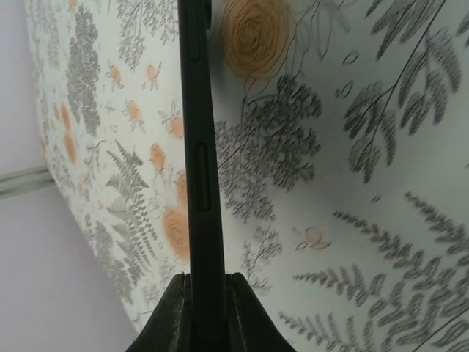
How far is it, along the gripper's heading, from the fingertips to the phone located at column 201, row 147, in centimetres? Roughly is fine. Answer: 1 centimetre
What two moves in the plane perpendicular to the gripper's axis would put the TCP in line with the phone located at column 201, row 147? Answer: left by 2 mm / up by 42 mm
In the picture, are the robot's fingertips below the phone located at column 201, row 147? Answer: yes
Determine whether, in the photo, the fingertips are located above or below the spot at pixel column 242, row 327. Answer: above
